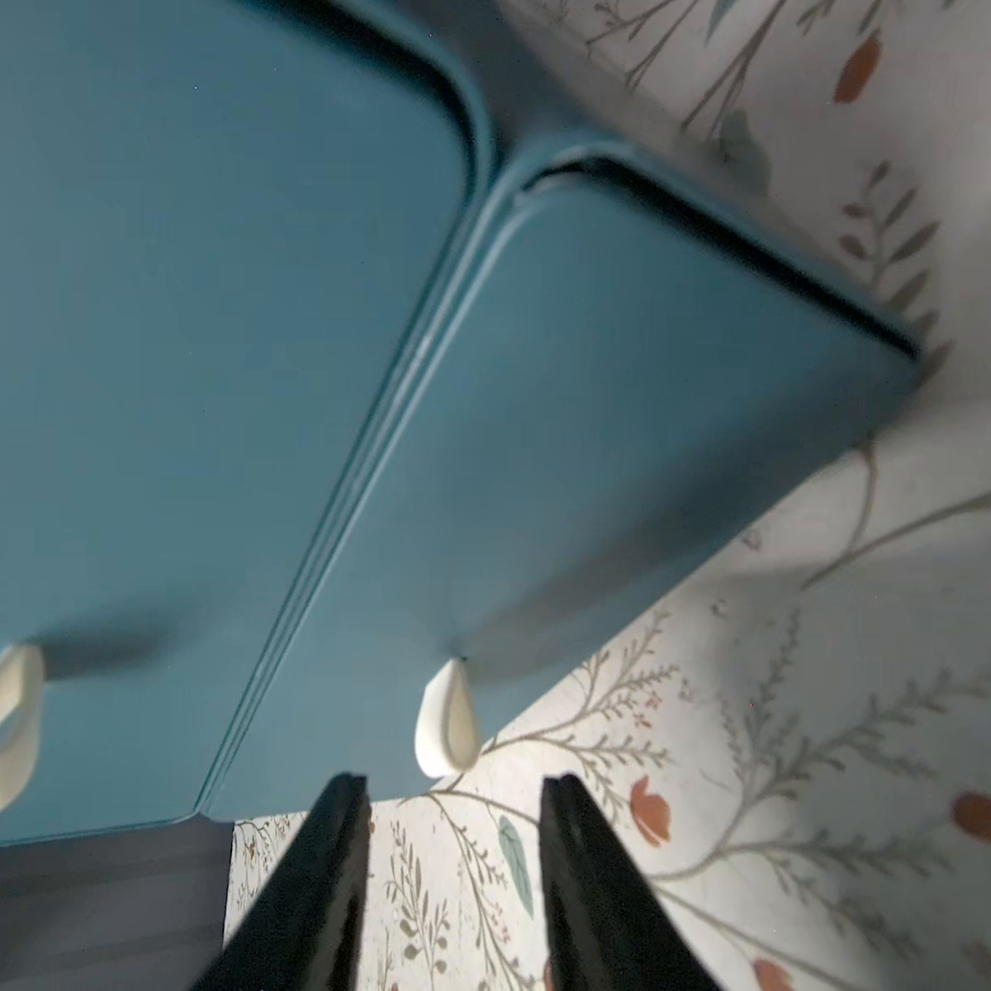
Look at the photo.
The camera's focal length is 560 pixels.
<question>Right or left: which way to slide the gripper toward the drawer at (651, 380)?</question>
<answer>right</answer>
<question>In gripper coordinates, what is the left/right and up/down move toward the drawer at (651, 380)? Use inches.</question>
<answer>right 0.9, up 2.7</answer>
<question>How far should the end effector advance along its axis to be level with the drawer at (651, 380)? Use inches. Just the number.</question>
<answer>0.2</answer>
